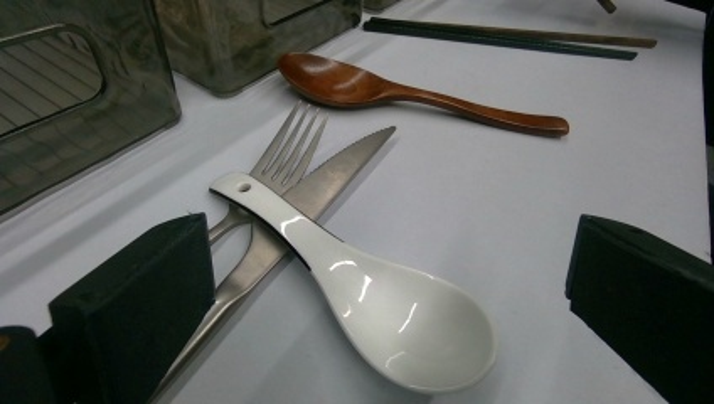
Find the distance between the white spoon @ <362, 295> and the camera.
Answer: 13.4 cm
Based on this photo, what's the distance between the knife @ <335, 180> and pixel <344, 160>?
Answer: 1.5 cm
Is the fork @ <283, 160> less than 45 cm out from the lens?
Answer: yes
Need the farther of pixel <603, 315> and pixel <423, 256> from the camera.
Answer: pixel <423, 256>
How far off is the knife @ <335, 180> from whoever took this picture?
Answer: 17.9 cm
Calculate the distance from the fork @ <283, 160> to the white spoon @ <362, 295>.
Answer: 8.7 cm
